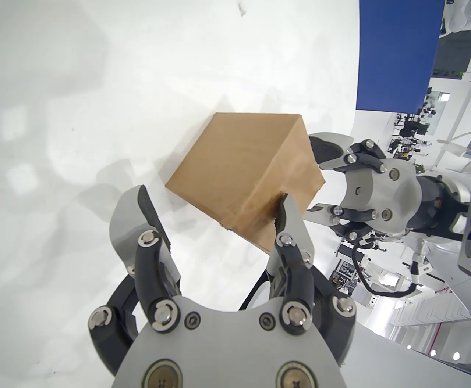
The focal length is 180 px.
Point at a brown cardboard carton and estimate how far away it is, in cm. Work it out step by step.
Location: (236, 174)
Opposite edges: (219, 222), (292, 114)
Span in pixels = sqrt((292 - 219)^2 + (222 - 114)^2) = 130 px
Actual span: about 8.1 cm
Distance from the camera = focal length * actual span / span in pixels = 180 * 8.1 / 130 = 11.2 cm
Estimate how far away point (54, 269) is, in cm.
10.8
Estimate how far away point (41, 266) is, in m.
0.10
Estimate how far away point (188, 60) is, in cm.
12.3
